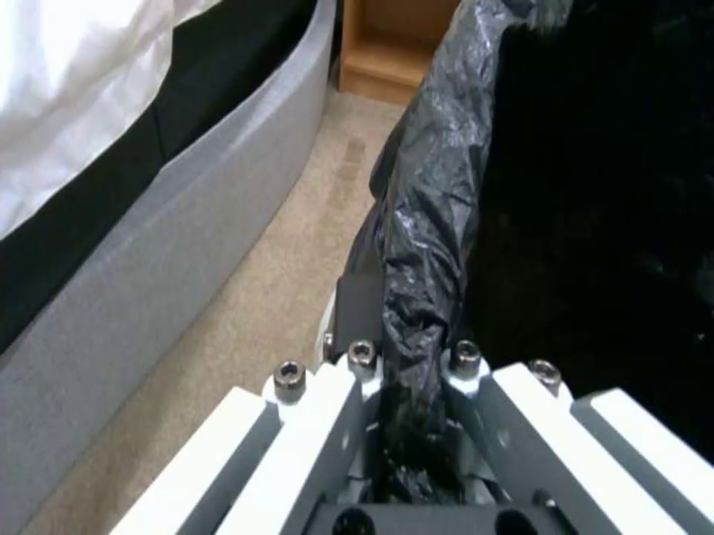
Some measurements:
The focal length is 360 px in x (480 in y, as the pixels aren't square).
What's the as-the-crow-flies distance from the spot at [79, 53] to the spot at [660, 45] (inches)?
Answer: 13.0 in
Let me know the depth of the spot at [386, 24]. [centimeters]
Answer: 122.5 cm
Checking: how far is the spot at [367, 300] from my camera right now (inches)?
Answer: 4.1 in
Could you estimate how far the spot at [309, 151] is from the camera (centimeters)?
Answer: 85.1 cm
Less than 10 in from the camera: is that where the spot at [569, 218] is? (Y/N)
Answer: Y
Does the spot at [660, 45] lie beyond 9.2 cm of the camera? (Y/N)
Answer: Y
